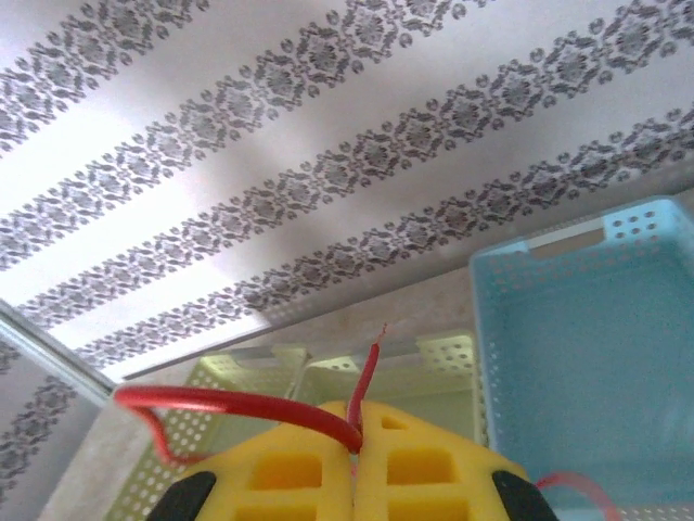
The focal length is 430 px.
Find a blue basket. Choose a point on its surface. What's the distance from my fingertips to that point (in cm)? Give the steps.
Where the fingertips would meet: pixel (350, 426), depth ~ 9.3 cm
Blue basket: pixel (583, 304), depth ~ 47.2 cm
Forward = object depth - fingertip depth = 47.2 - 9.3 = 37.9 cm
Right of the fingertips ~ 26.3 cm
Down from the fingertips ~ 0.8 cm
Total distance = sqrt(forward**2 + right**2 + down**2) = sqrt(37.9**2 + 26.3**2 + 0.8**2) = 46.1 cm
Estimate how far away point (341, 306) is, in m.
0.71
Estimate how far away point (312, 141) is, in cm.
54.5
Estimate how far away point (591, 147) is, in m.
0.52
